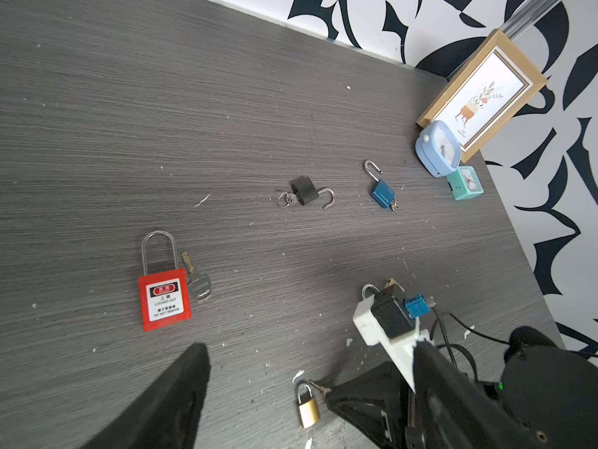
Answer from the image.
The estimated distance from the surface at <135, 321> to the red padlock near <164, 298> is 1.4 inches.
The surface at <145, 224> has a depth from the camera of 10.7 inches.
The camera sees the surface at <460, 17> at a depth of 22.2 inches.
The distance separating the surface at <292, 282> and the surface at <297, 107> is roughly 10.6 inches.
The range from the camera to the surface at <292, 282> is 12.5 inches.
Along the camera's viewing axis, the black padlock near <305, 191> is 13.9 inches out.
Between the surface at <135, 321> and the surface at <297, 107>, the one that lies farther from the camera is the surface at <297, 107>.
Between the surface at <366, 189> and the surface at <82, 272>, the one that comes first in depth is the surface at <82, 272>.
